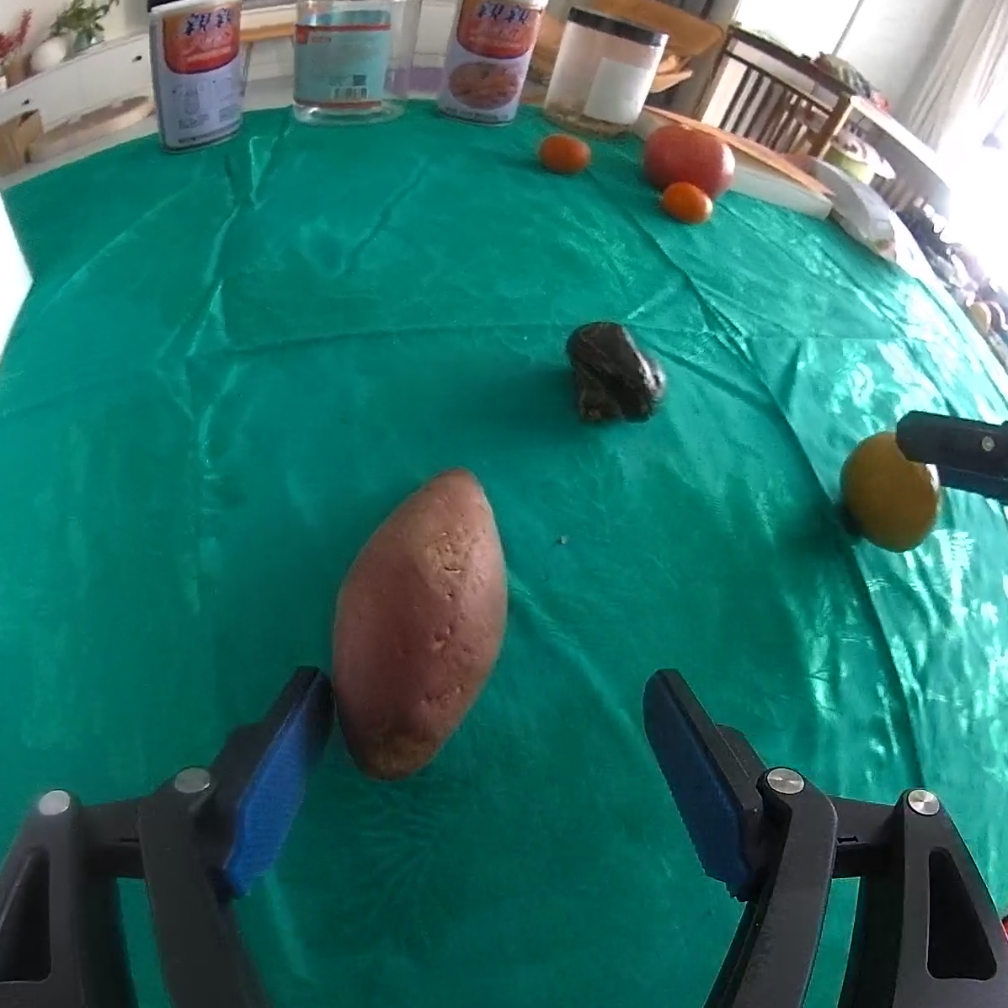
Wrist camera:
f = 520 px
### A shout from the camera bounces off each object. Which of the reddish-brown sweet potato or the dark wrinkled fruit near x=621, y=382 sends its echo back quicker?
The reddish-brown sweet potato

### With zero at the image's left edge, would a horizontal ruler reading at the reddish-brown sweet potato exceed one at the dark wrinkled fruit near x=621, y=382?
No

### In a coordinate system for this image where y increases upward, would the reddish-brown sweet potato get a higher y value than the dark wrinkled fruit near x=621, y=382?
No

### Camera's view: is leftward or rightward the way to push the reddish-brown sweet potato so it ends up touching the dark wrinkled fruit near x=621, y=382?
Rightward

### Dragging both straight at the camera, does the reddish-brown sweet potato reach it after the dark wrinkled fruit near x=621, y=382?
No

